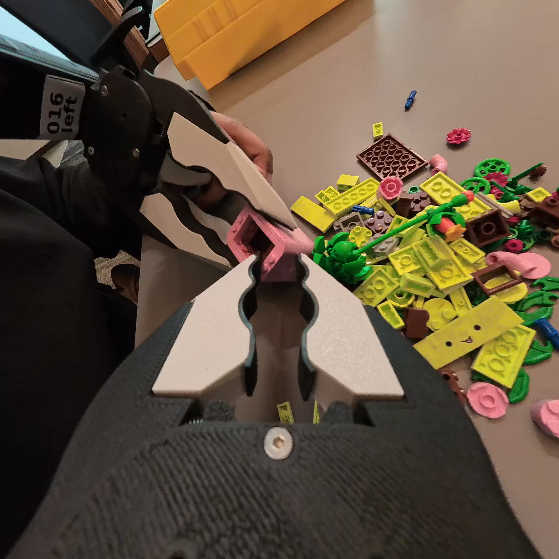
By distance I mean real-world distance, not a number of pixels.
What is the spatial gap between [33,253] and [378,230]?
301mm

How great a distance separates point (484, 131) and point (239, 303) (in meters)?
0.221

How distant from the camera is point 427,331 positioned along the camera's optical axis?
0.442ft

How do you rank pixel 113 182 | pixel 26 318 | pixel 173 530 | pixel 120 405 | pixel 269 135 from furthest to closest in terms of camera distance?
pixel 269 135 > pixel 26 318 > pixel 113 182 > pixel 120 405 > pixel 173 530

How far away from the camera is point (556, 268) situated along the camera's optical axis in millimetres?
131

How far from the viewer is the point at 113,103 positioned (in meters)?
0.155

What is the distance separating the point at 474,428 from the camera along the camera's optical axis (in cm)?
5.7

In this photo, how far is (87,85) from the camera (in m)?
0.154

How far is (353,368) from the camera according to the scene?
0.229ft

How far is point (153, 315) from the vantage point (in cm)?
24.1

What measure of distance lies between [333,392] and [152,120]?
0.605 feet

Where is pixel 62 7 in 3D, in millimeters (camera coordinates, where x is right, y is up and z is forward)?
(-779, 976, 851)

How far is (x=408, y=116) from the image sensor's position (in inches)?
8.26

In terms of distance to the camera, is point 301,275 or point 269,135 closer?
point 301,275

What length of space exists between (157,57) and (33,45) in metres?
3.735

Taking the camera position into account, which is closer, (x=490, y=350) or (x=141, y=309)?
(x=490, y=350)

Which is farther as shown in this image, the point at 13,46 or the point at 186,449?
the point at 13,46

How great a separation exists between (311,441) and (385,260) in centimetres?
14.0

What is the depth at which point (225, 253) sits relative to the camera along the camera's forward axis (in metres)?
0.167

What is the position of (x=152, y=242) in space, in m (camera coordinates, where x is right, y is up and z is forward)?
(-0.153, 0.045, 0.288)

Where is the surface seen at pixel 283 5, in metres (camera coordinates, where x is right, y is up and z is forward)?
(0.005, 0.361, 0.313)

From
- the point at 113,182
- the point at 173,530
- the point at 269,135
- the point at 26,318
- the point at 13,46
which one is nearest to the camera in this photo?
the point at 173,530

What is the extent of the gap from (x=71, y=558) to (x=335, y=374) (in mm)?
59
